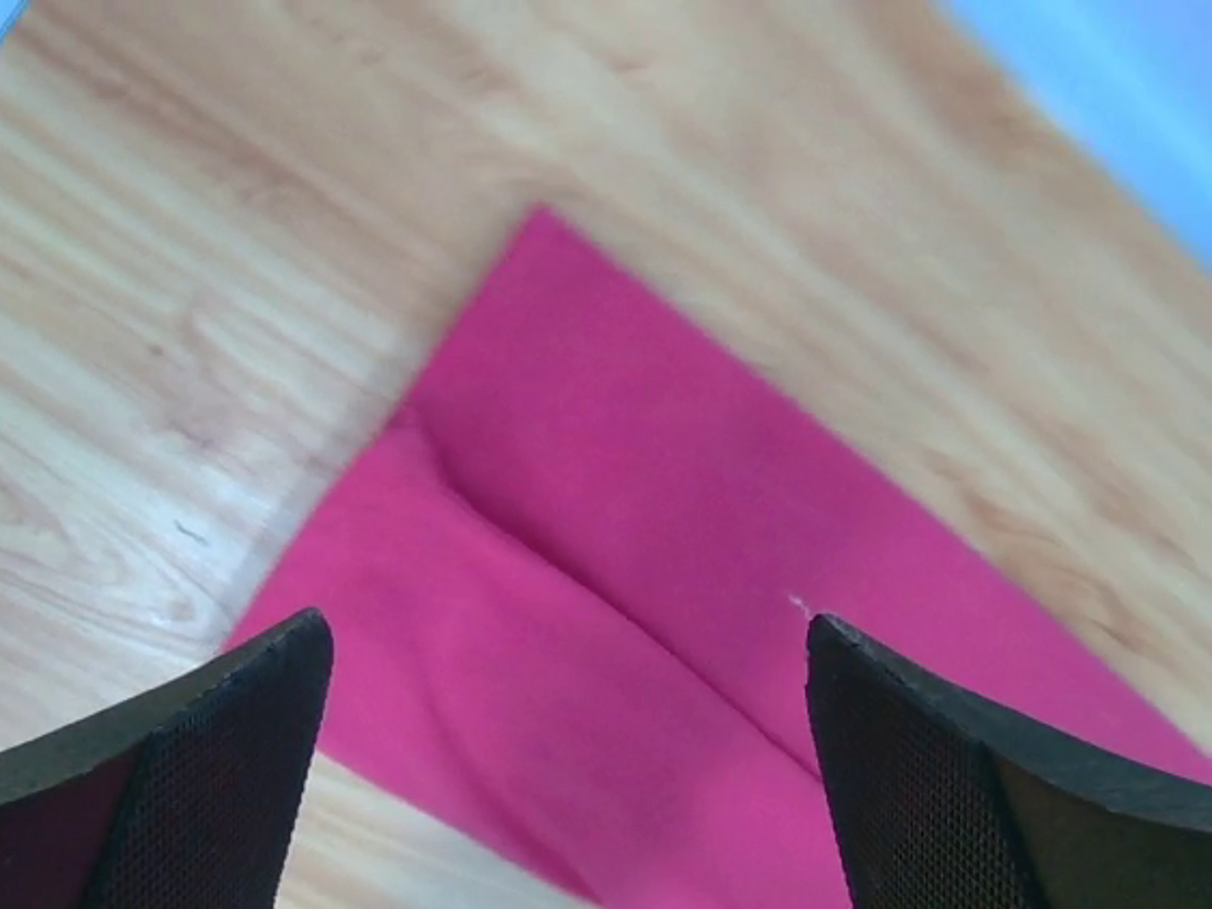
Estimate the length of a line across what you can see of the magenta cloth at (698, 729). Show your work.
Actual span: about 19.7 cm
Edges: (572, 891), (889, 486)
Apparent span = sqrt((889 - 572)^2 + (891 - 486)^2) = 514 px
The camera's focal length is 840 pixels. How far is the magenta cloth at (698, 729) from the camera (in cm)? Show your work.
Distance = focal length * actual span / apparent span = 840 * 19.7 / 514 = 32.2 cm
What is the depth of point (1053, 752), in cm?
8.6
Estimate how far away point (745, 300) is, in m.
0.305
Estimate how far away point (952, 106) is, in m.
0.310
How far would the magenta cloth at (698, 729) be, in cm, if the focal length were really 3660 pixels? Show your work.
Distance = focal length * actual span / apparent span = 3660 * 19.7 / 514 = 140.3 cm
